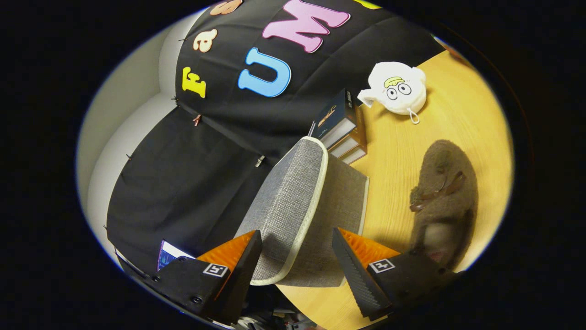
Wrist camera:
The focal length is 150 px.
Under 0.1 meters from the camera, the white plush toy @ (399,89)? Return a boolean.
false

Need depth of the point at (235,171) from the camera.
102.9 centimeters

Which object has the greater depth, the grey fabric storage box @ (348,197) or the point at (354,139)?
the point at (354,139)

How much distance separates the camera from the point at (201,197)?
88.3 centimeters

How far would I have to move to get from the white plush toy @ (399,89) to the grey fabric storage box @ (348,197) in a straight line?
27.5 centimeters

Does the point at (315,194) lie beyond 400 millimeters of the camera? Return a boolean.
false

